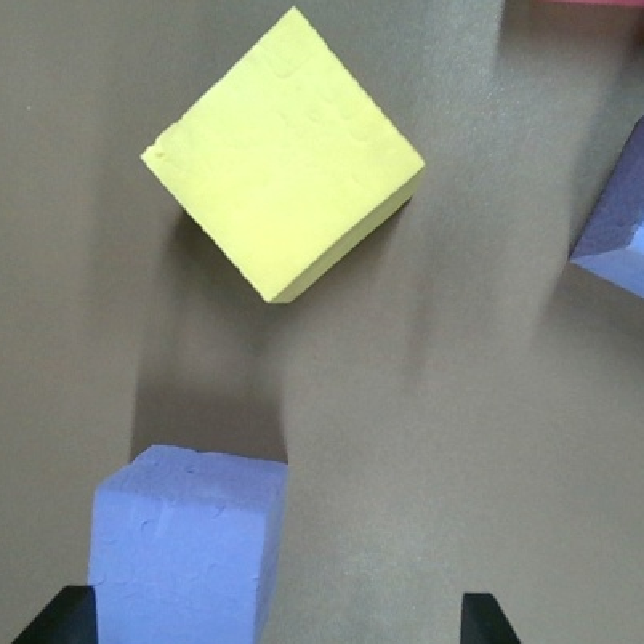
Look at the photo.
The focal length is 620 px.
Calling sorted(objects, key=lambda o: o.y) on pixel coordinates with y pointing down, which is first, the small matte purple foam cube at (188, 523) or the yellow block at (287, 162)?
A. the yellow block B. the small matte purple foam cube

A.

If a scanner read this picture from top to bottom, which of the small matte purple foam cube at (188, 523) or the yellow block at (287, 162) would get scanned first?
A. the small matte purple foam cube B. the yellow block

B.

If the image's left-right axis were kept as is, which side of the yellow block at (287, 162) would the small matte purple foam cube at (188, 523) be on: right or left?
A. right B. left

B.

